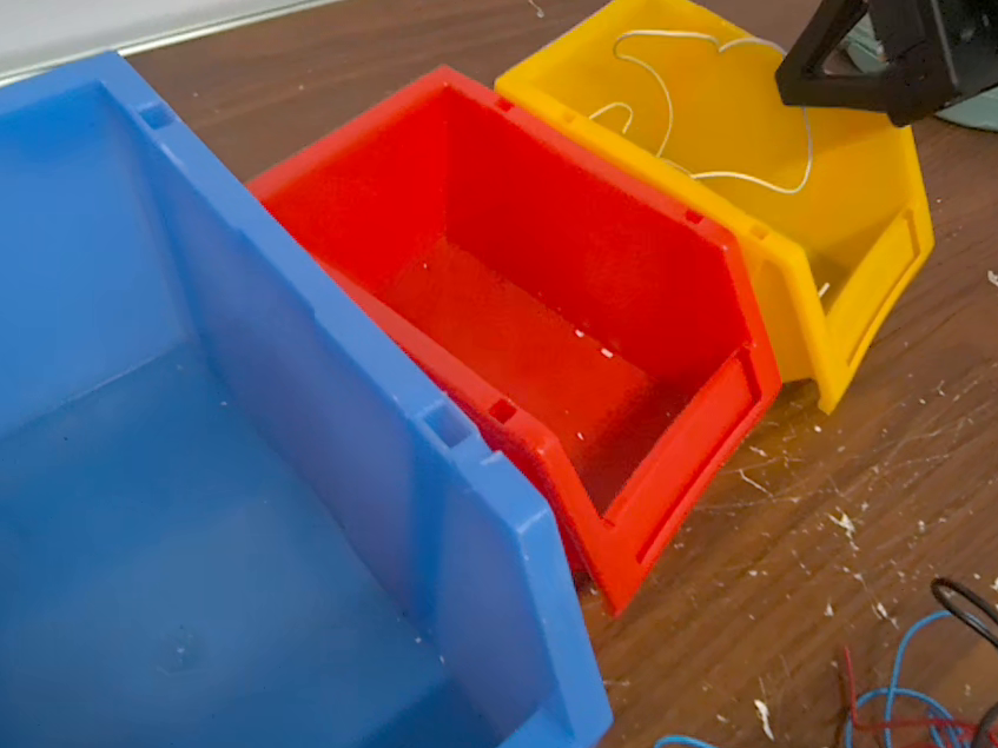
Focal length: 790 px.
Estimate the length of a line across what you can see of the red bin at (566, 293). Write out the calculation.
True size ≈ 18.5 cm
Edge pixels: (392, 97), (713, 472)
Size in the image = √((713 − 392)² + (472 − 97)²) = 494 px
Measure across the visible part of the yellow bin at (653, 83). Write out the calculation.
True size ≈ 18.5 cm
Edge pixels: (600, 9), (893, 303)
Size in the image = √((893 − 600)² + (303 − 9)²) = 415 px
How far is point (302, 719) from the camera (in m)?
0.26
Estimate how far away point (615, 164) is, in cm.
31.0
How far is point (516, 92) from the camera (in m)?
0.32
